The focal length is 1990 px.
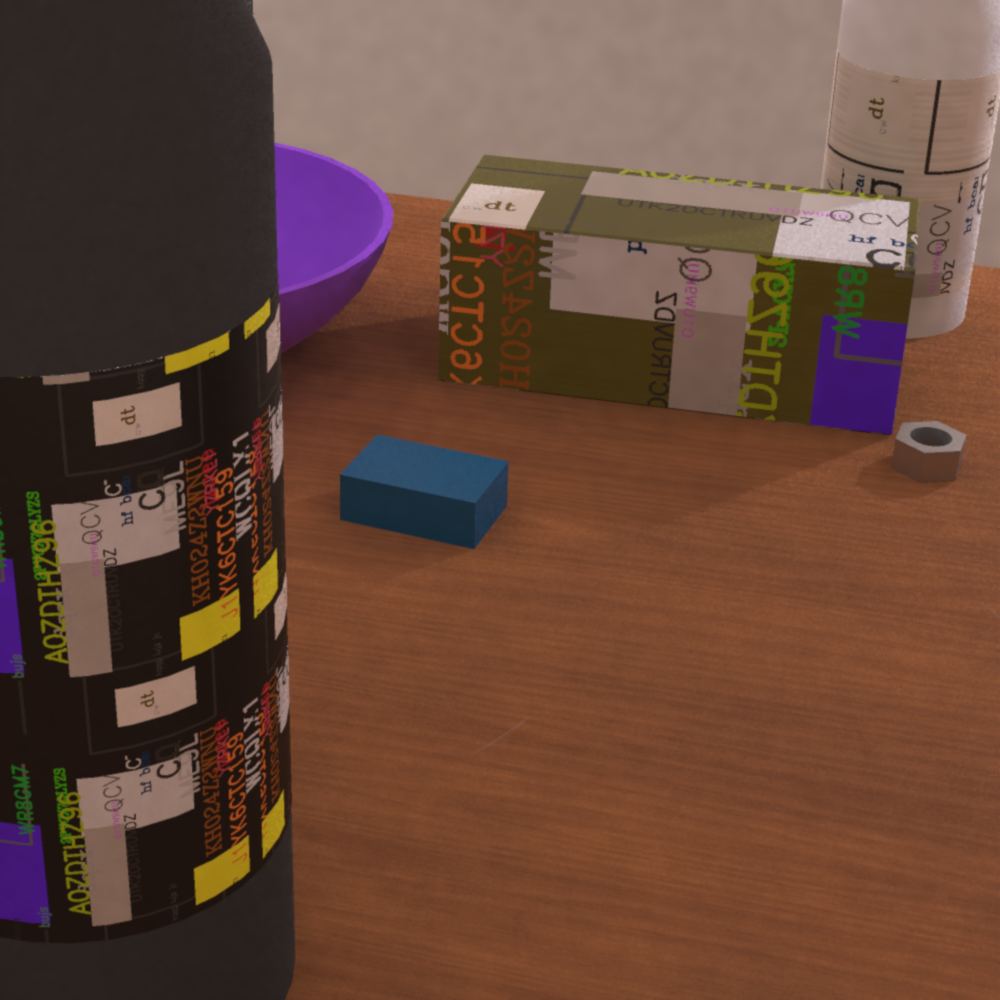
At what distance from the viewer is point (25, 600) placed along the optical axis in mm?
314

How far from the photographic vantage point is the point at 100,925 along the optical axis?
1.142ft

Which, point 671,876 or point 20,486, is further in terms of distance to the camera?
point 671,876

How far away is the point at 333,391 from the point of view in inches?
24.79

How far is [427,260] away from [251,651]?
398mm

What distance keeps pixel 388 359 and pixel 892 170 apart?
6.91 inches

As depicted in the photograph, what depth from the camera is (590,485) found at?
1.908ft

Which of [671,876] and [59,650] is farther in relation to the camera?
[671,876]

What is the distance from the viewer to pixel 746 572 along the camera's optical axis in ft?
1.777

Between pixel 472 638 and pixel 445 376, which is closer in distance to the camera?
pixel 472 638

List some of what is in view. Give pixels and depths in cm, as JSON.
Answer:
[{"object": "block", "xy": [424, 491], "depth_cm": 54.5}, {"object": "nut", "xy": [928, 451], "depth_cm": 58.5}]

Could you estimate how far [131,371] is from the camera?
0.300 m

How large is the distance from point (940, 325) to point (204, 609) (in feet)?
1.350

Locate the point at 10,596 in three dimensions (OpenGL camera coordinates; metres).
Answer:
(-0.077, -0.015, -0.314)

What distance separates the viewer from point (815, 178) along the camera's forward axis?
40.80 inches

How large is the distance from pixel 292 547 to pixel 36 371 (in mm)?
253

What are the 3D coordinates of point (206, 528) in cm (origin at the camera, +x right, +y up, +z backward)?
(-4.7, -0.5, -32.2)

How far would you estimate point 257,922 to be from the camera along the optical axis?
0.372 meters
